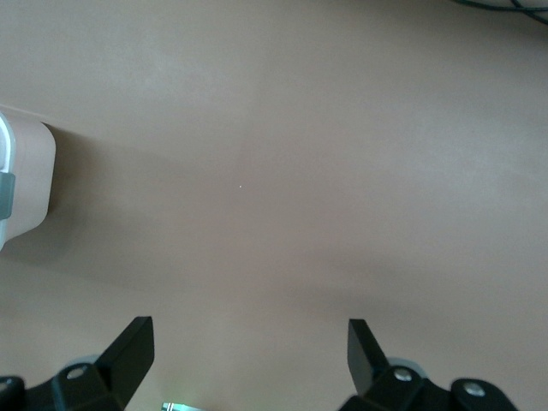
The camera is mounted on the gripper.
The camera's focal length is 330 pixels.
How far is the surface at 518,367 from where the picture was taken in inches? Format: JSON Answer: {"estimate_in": 25.8}
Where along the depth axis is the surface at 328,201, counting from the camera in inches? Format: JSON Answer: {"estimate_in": 23.4}
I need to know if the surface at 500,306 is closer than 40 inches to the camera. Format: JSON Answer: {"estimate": true}
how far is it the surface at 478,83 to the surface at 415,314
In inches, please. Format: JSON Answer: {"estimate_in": 17.0}
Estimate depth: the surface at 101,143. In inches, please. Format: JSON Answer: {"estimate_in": 22.4}
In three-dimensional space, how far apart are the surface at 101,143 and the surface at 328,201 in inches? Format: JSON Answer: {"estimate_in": 16.1}
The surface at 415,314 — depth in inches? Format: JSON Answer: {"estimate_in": 25.0}
